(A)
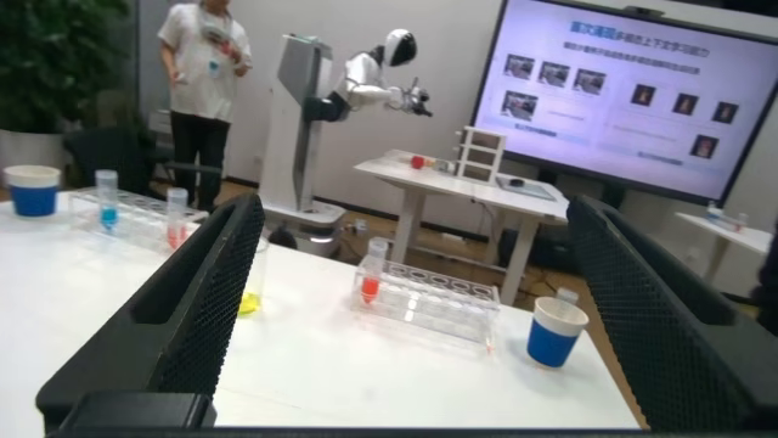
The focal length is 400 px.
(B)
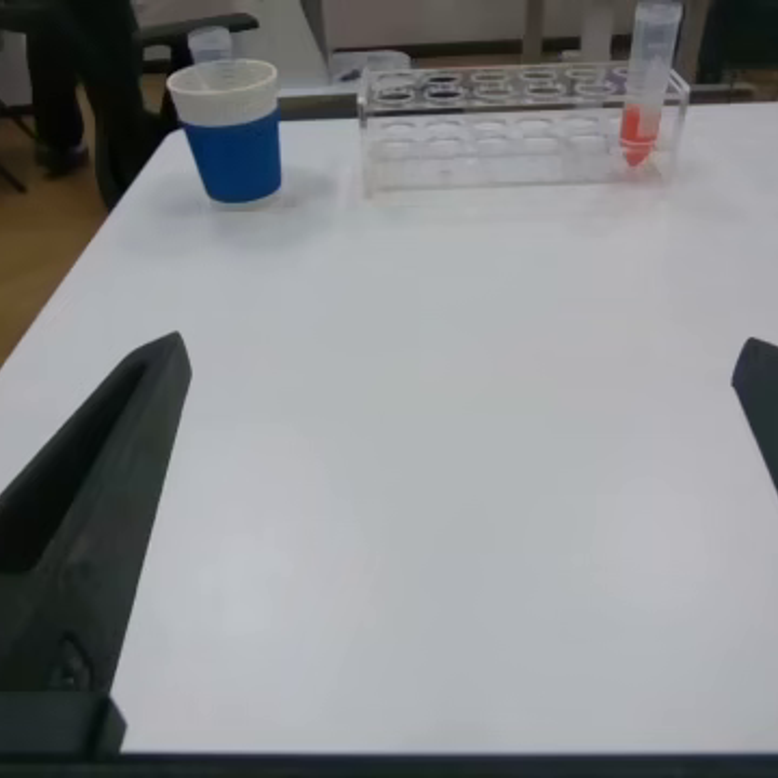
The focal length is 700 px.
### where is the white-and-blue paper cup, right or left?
Left.

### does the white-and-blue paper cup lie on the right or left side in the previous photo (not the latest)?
Right.

